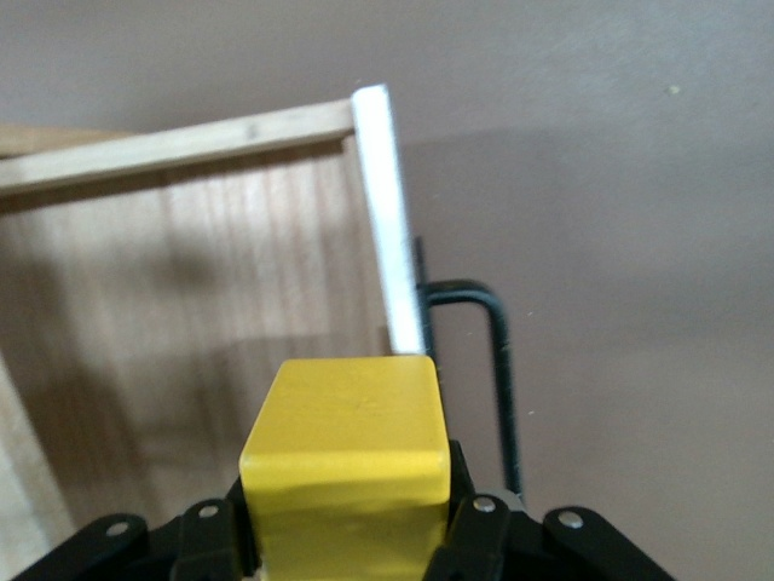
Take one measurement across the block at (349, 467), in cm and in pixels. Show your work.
Real size ≈ 5.2 cm
Edge pixels: (238, 467), (450, 467)
Apparent size = 450 - 238 = 212 px
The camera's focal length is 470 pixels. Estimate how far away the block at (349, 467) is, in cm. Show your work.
Distance from the camera = focal length · real size / apparent size = 470 · 5.2 / 212 = 11.5 cm
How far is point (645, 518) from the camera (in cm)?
37.8
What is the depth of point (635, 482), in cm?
37.1
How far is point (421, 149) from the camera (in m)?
0.32
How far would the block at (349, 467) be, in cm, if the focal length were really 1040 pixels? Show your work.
Distance from the camera = focal length · real size / apparent size = 1040 · 5.2 / 212 = 25.5 cm
